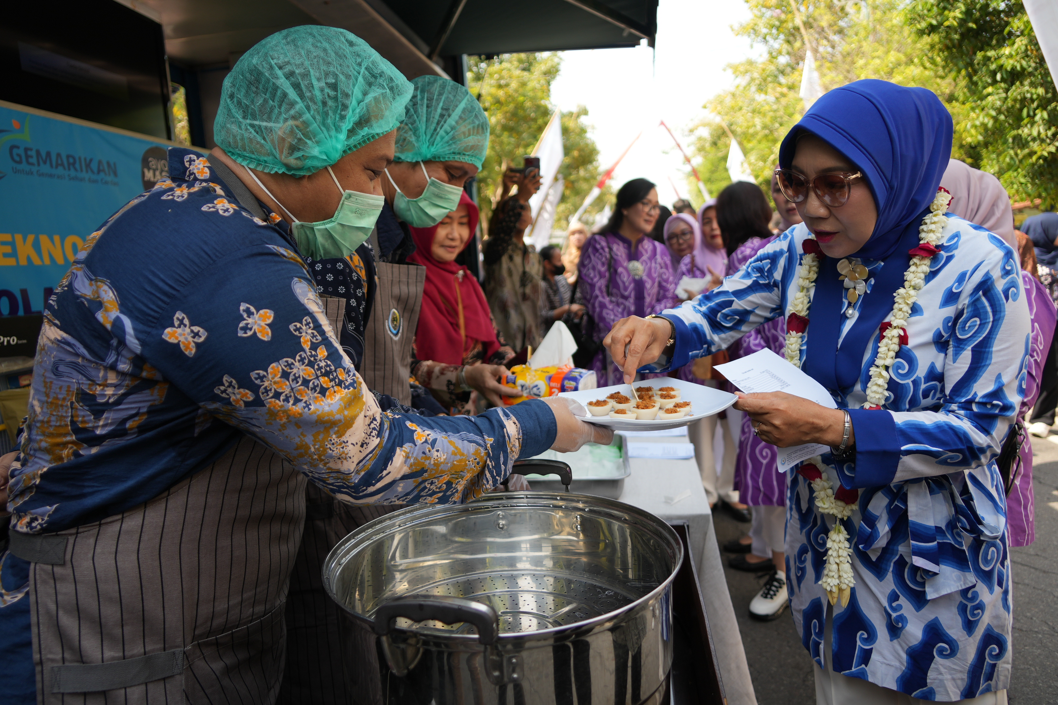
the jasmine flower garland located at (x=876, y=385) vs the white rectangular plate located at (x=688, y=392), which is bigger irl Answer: jasmine flower garland
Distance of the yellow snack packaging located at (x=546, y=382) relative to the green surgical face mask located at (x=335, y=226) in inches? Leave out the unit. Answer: 25.7
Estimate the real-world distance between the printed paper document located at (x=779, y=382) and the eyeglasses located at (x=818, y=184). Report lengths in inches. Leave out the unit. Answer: 12.5
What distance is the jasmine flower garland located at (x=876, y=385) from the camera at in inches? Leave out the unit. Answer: 45.5
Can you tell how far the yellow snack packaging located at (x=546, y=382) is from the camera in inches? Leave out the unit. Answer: 62.7
